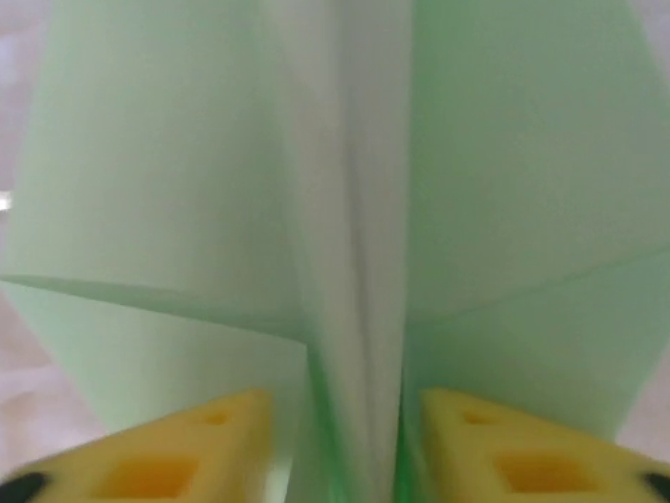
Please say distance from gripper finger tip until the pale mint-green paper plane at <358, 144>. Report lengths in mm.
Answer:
about 45mm
